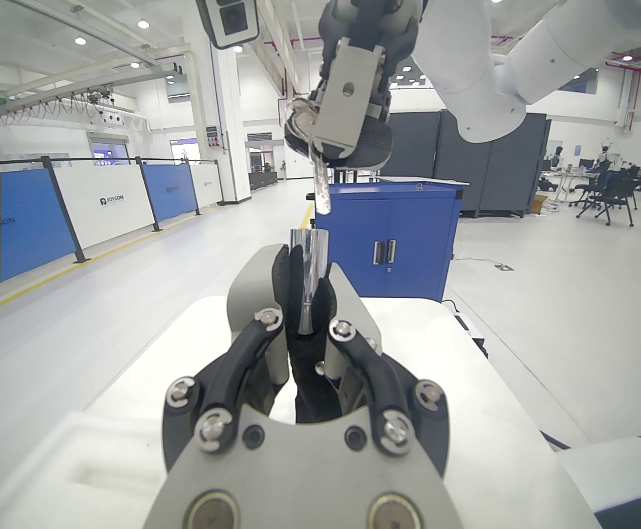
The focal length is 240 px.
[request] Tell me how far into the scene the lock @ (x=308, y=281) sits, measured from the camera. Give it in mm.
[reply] roughly 108 millimetres
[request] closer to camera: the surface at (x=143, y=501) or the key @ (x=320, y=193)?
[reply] the key @ (x=320, y=193)
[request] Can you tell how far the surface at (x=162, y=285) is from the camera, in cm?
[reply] roughly 208 centimetres
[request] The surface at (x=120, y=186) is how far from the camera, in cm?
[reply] roughly 328 centimetres
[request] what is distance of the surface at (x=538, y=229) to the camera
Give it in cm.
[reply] roughly 321 centimetres
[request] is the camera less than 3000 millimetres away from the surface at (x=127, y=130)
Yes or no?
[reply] no
